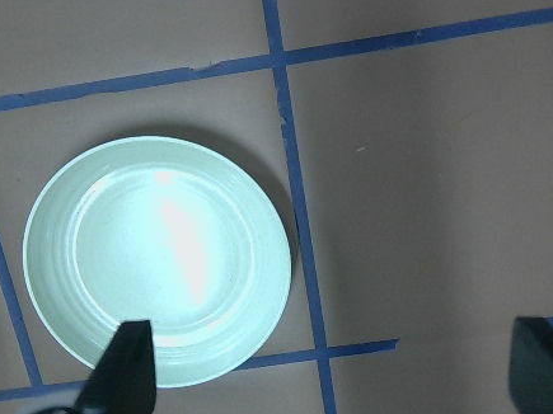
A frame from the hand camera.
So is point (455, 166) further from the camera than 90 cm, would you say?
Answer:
No.
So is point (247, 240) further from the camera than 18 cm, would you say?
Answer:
Yes.
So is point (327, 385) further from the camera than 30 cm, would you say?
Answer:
Yes.
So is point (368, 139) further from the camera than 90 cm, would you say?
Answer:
No.
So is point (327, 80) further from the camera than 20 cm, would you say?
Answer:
Yes.
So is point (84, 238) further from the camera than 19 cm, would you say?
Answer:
Yes.
